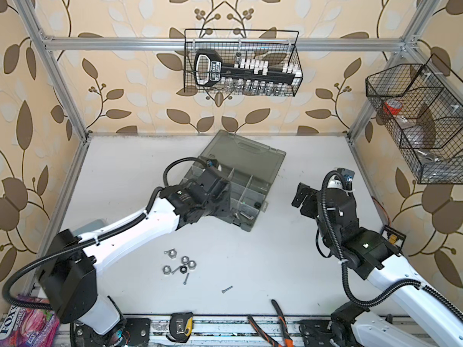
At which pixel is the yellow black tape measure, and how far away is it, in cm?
(179, 322), 74.5 cm
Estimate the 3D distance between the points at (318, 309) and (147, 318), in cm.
48.0
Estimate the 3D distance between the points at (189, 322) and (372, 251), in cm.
48.8
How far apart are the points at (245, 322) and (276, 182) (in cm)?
49.5
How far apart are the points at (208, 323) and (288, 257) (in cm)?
31.5
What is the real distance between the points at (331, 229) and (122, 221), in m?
0.393
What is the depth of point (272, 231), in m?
0.939
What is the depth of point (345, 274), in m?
0.522
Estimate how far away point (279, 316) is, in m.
0.773
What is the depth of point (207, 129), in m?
1.256
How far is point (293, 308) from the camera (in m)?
0.795
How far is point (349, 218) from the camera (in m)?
0.557
